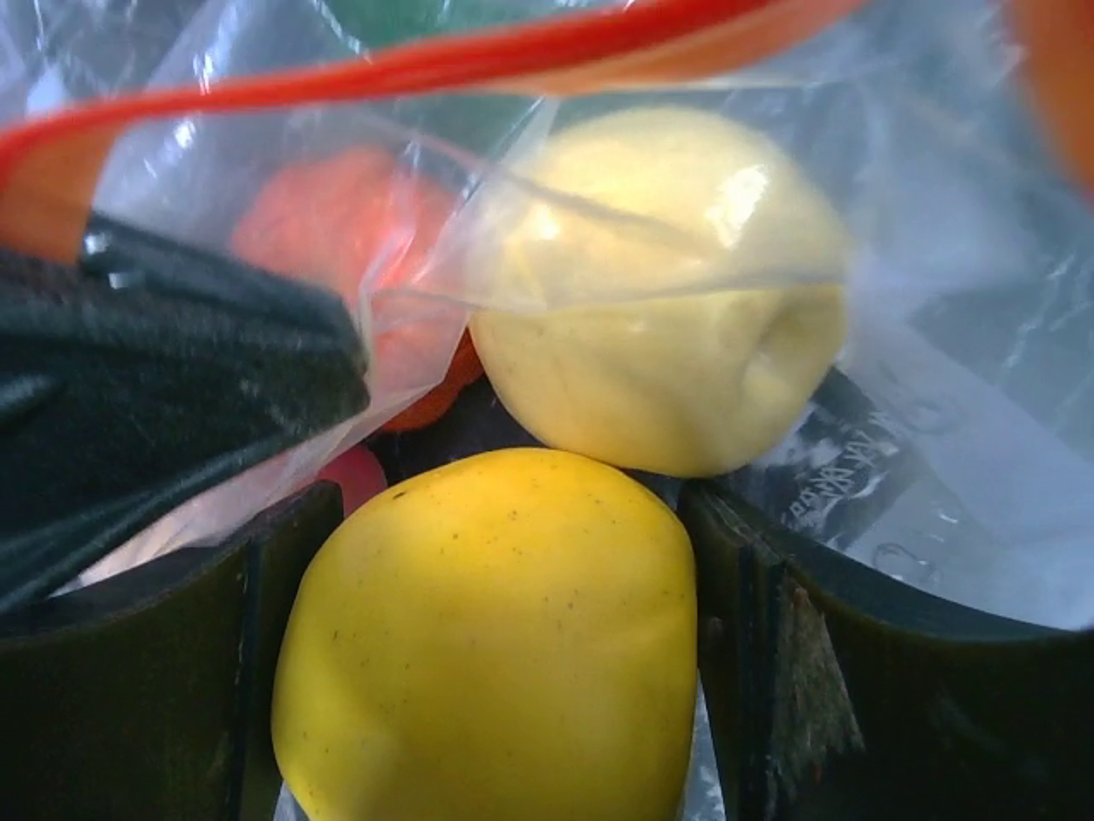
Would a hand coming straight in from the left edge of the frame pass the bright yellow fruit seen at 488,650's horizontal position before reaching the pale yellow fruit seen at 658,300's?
yes
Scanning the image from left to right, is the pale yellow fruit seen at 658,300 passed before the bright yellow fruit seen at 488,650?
no
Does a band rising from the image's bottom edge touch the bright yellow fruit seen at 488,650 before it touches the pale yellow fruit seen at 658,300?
yes
